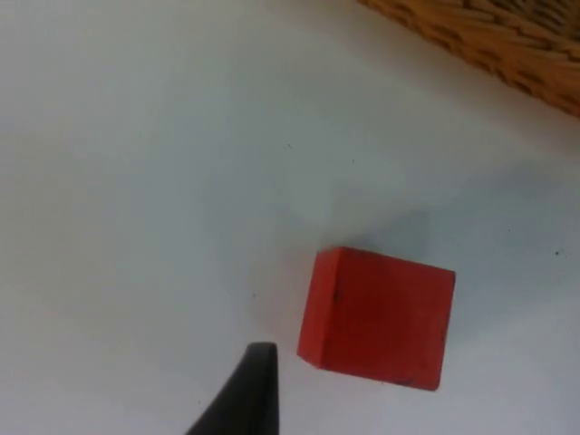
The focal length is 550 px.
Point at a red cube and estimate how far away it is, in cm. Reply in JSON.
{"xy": [375, 322], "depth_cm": 21.7}
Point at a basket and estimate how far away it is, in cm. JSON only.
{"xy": [524, 41], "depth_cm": 22.8}
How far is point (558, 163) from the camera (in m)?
0.29
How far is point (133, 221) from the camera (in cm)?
25.6
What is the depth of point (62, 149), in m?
0.26
